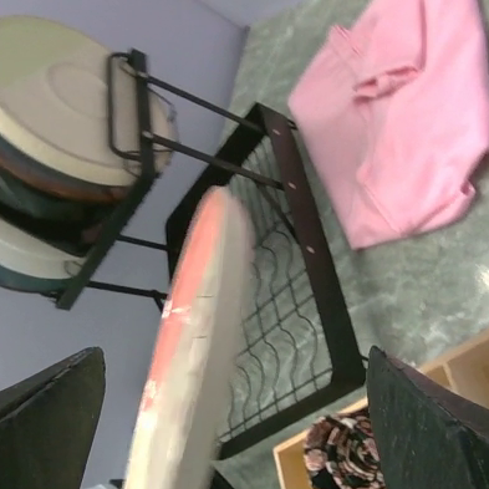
**Question:** Is the strip of image to the left of the pink cloth seen at 395,111 narrower than the strip to its right?
1) yes 2) no
**Answer:** 2

**Question:** Would the pink cloth seen at 395,111 appear on the left or right if this photo were shown mirrored?
1) left 2) right
**Answer:** 1

